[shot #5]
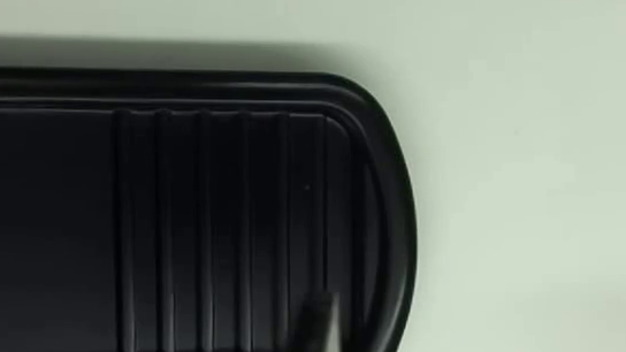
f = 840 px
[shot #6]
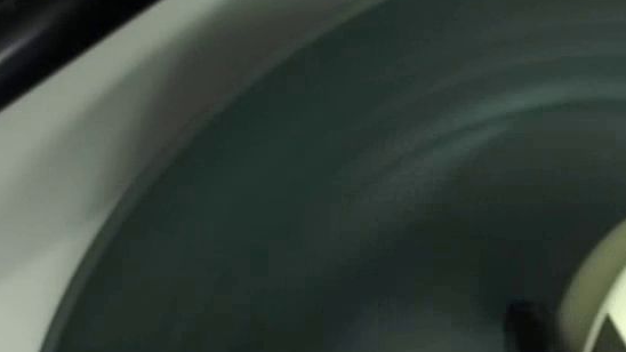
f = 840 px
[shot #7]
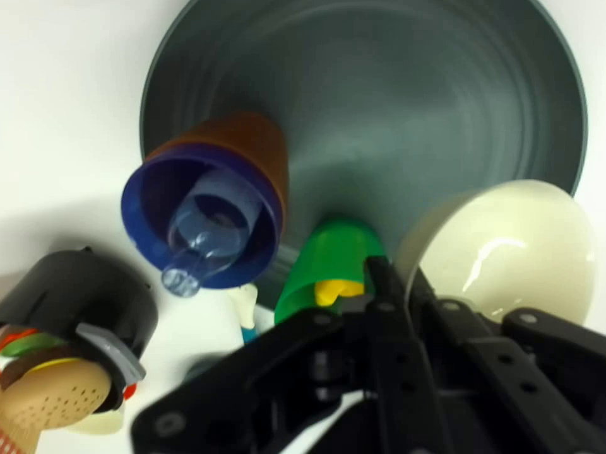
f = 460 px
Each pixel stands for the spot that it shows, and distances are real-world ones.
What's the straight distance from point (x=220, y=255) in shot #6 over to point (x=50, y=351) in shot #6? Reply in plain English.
About 3.6 cm.
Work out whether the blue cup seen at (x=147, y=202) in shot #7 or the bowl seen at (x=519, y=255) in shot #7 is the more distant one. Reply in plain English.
The blue cup is further.
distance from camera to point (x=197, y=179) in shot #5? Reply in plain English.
Maybe 39.4 cm.
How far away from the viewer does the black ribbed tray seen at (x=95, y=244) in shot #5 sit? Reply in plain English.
Around 39.2 cm.
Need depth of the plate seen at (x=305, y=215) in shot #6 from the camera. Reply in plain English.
That's 17.4 cm.
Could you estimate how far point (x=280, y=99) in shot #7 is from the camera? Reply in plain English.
Roughly 27.8 cm.
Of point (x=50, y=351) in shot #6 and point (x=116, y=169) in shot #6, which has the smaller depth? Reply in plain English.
Point (x=50, y=351) in shot #6 is the nearer one.
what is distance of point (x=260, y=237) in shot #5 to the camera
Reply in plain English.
That's 39.6 cm.
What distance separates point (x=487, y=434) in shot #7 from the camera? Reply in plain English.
Roughly 8.6 cm from the viewpoint.
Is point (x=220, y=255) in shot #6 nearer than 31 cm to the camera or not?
yes
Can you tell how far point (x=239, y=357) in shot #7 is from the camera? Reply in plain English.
The depth is 10.5 cm.
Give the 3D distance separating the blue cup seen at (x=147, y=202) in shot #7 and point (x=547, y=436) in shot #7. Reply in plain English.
Best guess: 18.9 cm.
